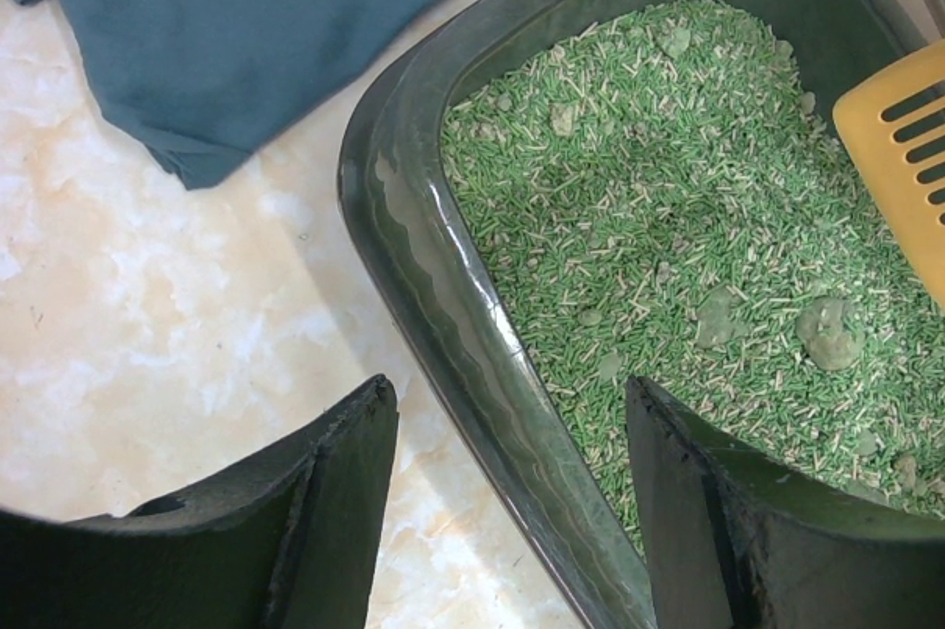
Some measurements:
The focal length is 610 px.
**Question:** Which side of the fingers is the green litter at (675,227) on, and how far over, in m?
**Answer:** Right by 0.077 m.

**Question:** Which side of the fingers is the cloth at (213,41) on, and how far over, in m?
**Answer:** Left by 0.132 m.

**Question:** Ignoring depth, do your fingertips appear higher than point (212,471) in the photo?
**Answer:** Yes.

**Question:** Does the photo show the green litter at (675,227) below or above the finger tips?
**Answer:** Above.

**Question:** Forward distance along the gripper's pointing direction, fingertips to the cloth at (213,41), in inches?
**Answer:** Approx. 7.1 in.

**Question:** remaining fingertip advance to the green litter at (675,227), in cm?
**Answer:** Approx. 13.7 cm.

